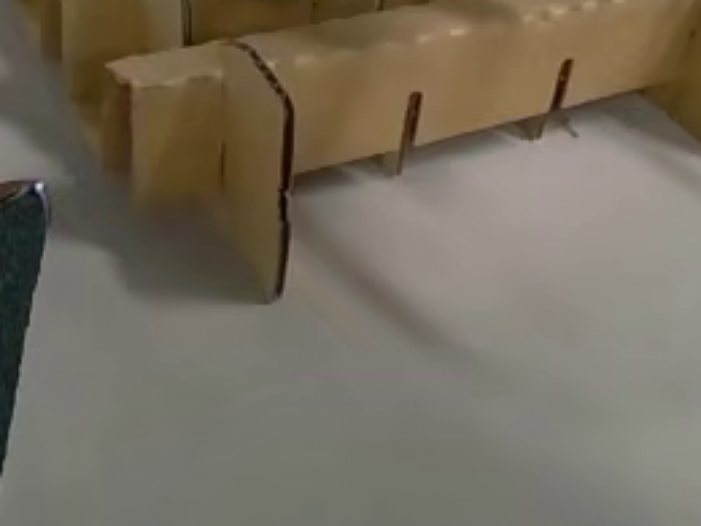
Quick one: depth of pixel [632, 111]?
0.298 metres.
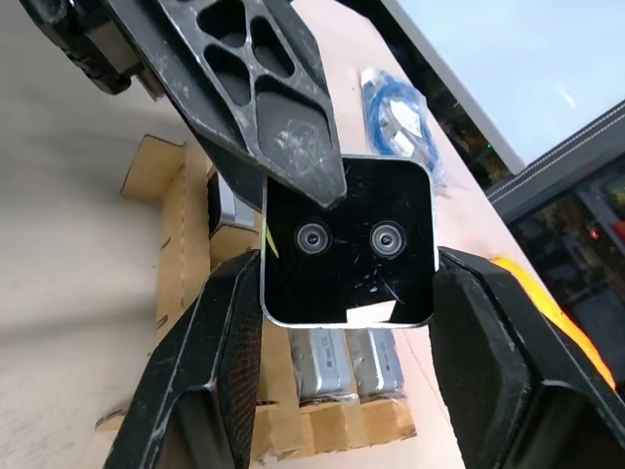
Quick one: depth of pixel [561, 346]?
0.061 metres.
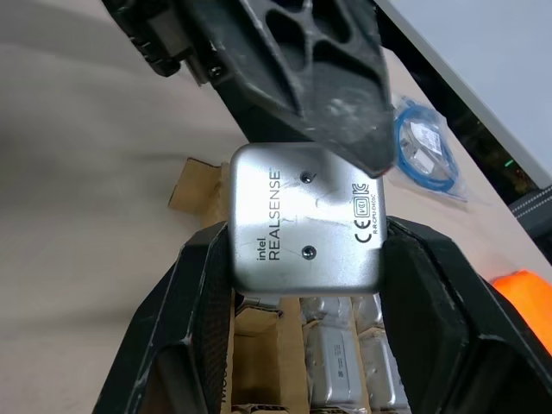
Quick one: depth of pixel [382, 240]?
0.089 metres.
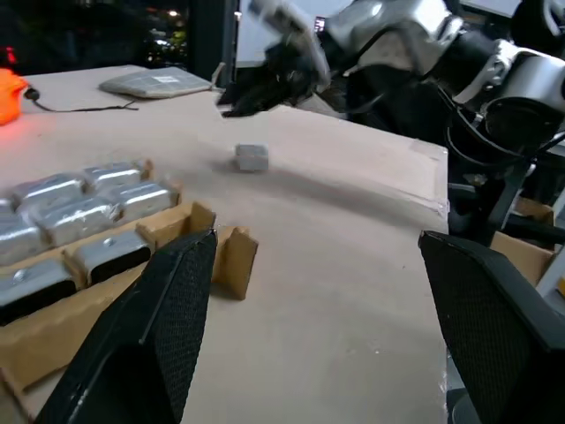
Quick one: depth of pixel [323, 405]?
0.197 metres.
